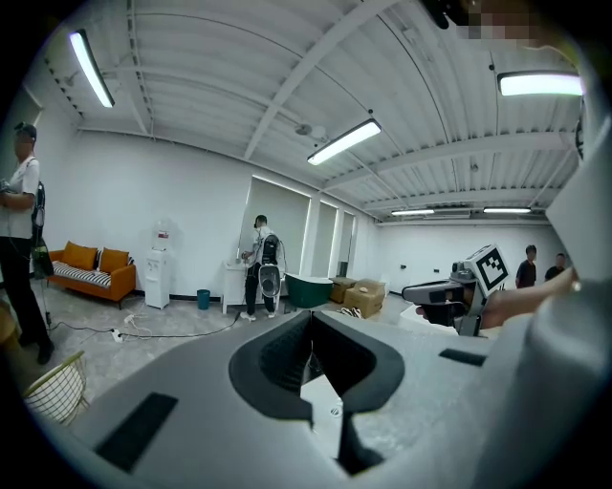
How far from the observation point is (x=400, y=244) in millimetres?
4351

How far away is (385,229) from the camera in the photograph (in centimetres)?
475.2

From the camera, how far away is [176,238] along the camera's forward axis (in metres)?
1.87

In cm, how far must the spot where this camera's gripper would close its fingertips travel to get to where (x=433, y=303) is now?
22.7

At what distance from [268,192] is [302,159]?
983 millimetres

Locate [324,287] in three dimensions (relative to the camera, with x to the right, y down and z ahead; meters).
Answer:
(0.354, 0.977, 3.014)

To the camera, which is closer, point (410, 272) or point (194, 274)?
point (194, 274)

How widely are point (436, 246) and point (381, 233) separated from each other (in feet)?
6.23

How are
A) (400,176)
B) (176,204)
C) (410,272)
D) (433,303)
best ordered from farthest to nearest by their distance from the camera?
(410,272) → (400,176) → (176,204) → (433,303)

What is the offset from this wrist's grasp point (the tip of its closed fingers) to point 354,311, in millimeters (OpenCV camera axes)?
(576, 827, 1575)

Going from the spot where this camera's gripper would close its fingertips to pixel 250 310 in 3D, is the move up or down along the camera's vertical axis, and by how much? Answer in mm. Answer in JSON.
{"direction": "down", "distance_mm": 989}

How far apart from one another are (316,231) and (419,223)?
123.48 inches

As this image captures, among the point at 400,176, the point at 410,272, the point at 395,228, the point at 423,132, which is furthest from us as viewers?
the point at 395,228

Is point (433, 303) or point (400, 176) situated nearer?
point (433, 303)

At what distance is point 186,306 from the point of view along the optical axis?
1.80m

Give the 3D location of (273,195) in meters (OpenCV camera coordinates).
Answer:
(-0.734, -1.020, 2.972)

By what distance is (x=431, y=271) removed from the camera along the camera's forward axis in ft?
11.52

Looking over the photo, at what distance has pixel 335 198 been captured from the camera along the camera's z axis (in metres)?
3.97

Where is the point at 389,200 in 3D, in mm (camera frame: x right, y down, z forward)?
(2225, -1168, 3563)

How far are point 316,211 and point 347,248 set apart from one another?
162.2 cm

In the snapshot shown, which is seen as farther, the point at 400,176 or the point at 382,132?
the point at 400,176

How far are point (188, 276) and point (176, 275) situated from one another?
211 millimetres

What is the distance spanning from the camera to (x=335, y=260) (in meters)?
4.01

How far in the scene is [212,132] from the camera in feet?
5.70

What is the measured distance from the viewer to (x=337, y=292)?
124.87 inches

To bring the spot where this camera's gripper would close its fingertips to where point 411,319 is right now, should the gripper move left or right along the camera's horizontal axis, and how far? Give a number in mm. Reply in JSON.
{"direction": "right", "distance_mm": 1205}

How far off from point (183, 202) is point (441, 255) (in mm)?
6219
